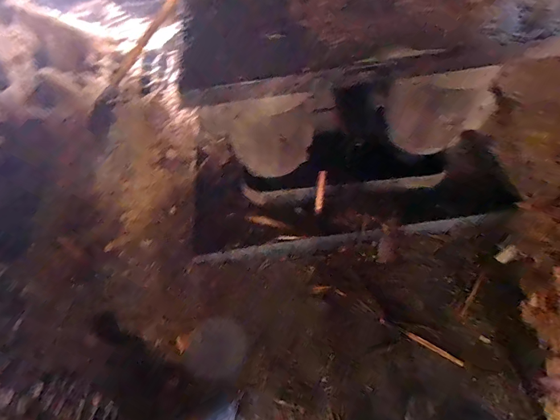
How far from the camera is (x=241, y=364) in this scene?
1277 mm

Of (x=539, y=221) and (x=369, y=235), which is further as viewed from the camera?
(x=369, y=235)

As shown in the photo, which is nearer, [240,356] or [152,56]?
[240,356]

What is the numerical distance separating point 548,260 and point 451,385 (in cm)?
53.4

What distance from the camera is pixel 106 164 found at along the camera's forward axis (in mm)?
1736

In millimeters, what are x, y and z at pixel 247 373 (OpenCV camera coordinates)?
(-123, 613, 1263)

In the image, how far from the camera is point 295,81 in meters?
0.982

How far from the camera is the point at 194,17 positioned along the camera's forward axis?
4.115 feet

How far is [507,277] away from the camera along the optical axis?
4.178 feet

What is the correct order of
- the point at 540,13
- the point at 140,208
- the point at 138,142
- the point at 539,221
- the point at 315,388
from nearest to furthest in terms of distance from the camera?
the point at 540,13 < the point at 539,221 < the point at 315,388 < the point at 140,208 < the point at 138,142

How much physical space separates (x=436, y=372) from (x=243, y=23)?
4.814 ft

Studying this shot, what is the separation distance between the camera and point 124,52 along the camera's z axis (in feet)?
7.692

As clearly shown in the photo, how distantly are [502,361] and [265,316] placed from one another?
35.17 inches

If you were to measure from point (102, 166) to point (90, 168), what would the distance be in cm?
10.7

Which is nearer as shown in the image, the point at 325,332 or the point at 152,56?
the point at 325,332

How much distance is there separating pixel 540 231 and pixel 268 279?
0.992 metres

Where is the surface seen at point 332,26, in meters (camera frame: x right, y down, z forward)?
(0.167, -0.590, 1.078)

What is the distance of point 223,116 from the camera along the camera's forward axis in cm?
134.5

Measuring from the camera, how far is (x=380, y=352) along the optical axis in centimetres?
132.5

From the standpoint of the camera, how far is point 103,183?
5.503 feet

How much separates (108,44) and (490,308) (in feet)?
9.036

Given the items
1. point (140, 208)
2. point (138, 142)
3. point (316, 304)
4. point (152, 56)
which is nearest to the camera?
point (316, 304)

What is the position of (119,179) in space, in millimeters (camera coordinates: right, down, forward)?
(-814, -155, 1705)
